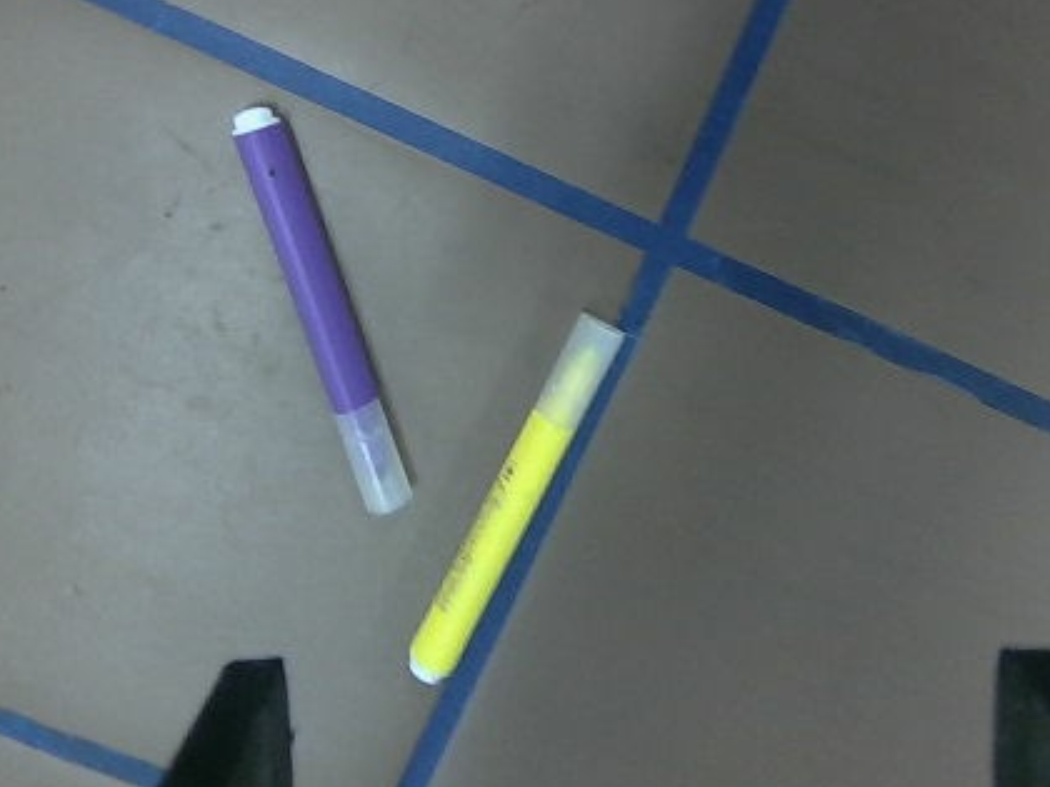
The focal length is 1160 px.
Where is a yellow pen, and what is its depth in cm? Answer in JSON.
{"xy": [541, 445], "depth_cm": 37.4}
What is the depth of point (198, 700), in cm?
39.3
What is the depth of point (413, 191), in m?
0.369
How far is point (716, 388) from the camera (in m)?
0.385
